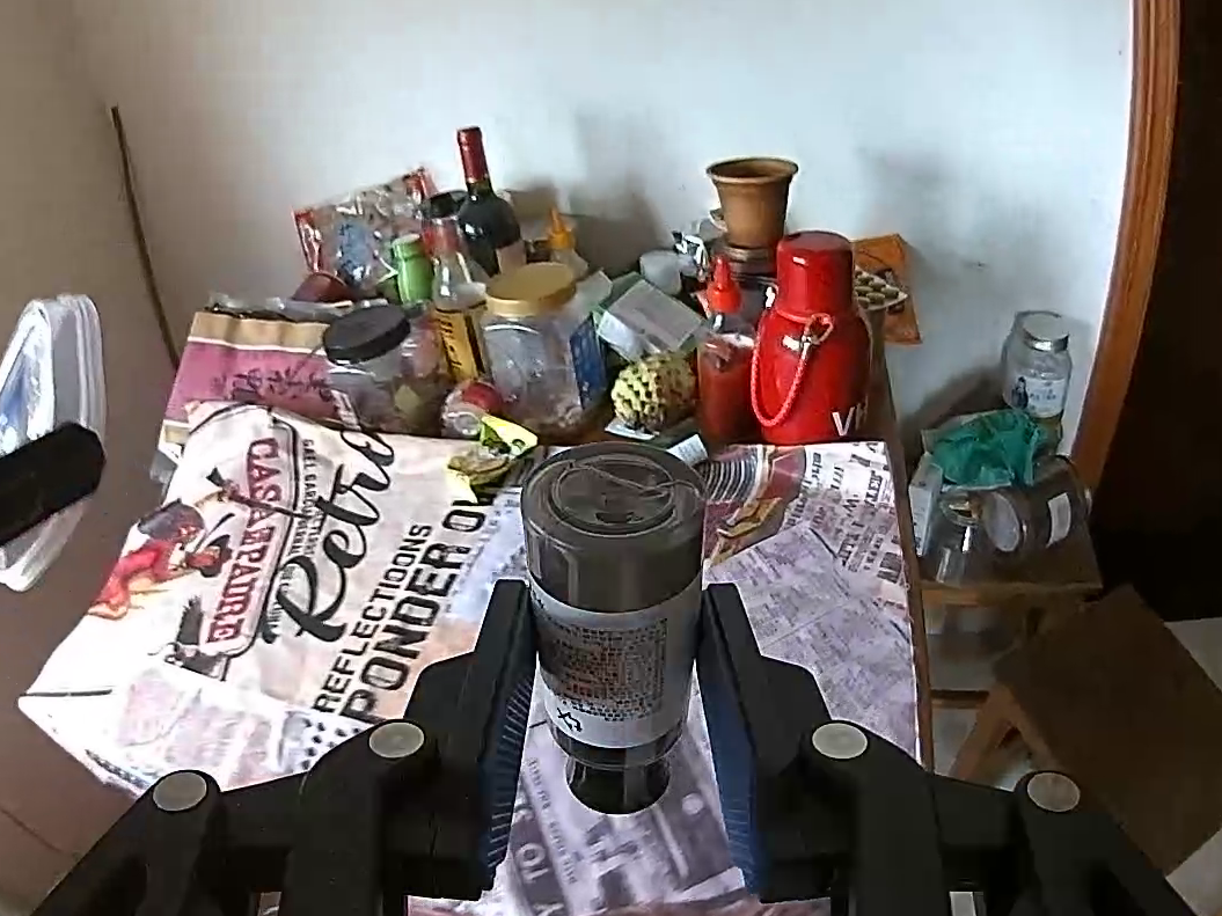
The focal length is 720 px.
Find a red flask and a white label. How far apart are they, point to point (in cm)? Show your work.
Red flask: at (810, 372), depth: about 55.1 cm
White label: at (616, 669), depth: about 10.7 cm
Offset across the image: about 18.1 cm
Depth offset = 55.1 - 10.7 = 44.4 cm
Straight-line distance = sqrt(offset across the image^2 + depth offset^2) = sqrt(18.1^2 + 44.4^2) = 47.9 cm
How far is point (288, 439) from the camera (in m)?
0.686
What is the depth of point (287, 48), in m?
0.811
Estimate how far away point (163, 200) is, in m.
0.994
